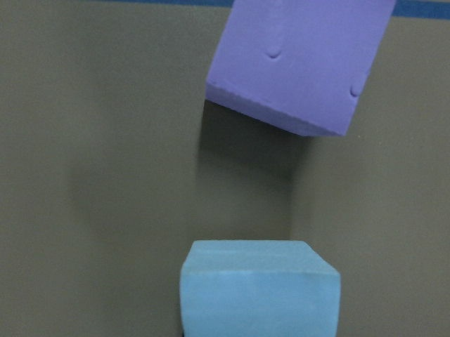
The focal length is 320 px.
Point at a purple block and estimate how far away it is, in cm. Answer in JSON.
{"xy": [291, 66], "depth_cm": 12.9}
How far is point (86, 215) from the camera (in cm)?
18.7
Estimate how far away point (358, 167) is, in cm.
19.7
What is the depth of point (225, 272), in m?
0.123
